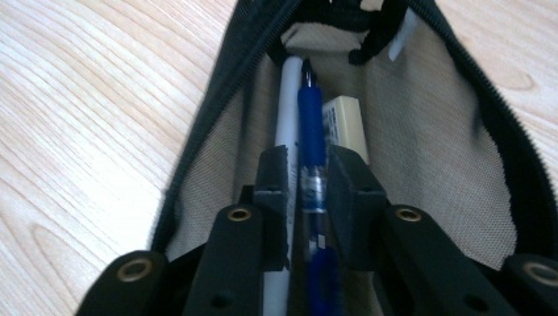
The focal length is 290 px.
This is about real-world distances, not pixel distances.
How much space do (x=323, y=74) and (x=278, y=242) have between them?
0.109 meters

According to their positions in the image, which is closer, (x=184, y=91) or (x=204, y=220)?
(x=204, y=220)

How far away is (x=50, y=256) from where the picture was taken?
140 mm

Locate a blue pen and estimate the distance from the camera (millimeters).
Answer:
(312, 132), 116 millimeters

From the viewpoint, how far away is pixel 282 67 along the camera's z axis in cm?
15.7

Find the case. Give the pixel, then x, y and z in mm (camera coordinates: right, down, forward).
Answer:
(427, 132), at (78, -13, 149)

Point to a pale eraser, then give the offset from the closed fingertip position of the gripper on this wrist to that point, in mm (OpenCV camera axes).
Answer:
(345, 124), offset (17, -19, -1)

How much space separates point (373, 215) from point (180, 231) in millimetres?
90

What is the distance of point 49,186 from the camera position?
0.149 metres

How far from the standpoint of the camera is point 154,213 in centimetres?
14.3

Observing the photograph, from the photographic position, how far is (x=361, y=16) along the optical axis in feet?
0.430

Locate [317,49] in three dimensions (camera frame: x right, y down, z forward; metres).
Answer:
(0.022, -0.060, 0.157)

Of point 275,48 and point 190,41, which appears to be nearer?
point 275,48

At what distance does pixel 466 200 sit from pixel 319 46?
0.359 ft

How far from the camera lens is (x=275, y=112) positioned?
0.505ft

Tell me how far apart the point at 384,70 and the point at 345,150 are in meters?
0.087

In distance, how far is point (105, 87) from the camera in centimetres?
16.1

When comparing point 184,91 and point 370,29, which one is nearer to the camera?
point 370,29

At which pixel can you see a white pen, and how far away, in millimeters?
[286, 92], 133 millimeters

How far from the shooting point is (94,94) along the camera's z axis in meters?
0.160

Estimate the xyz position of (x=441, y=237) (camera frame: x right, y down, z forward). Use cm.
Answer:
(3.6, 1.8, 6.2)
